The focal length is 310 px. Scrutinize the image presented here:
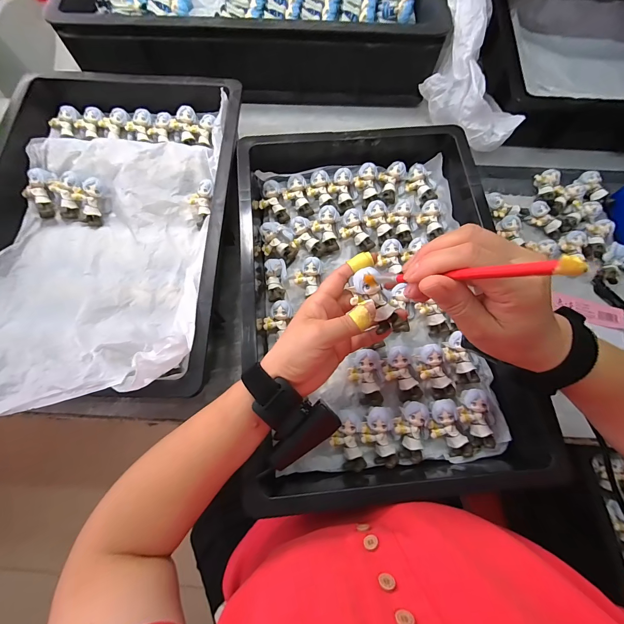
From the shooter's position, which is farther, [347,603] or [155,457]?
[155,457]

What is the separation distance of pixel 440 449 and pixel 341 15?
666 mm

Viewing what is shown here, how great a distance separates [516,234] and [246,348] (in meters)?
0.41

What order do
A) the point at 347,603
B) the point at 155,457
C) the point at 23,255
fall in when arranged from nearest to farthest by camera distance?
the point at 347,603 < the point at 155,457 < the point at 23,255

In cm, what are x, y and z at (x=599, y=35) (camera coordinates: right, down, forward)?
(51.4, -49.4, 55.7)

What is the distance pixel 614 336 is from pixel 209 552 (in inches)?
26.10

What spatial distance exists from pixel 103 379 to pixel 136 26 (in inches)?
19.40

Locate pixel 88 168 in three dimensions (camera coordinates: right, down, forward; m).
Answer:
(-0.311, -0.200, 0.434)

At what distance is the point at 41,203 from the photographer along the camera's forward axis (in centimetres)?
42.4

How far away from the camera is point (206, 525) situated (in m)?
0.50

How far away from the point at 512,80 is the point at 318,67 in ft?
0.96

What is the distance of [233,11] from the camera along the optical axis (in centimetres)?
50.4

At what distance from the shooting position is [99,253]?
1.355 ft

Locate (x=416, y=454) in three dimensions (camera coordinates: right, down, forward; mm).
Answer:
(115, 157, 343)

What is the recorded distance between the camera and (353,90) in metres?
0.53

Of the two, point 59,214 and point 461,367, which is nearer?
point 461,367

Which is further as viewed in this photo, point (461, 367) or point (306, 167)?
point (306, 167)

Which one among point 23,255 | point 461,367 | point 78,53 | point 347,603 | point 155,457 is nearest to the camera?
point 347,603

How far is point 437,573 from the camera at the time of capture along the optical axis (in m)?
0.21

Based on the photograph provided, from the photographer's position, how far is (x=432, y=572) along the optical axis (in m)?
0.22

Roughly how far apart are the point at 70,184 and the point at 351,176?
38.2 cm

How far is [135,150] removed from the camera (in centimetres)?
43.4

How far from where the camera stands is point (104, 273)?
1.323 ft
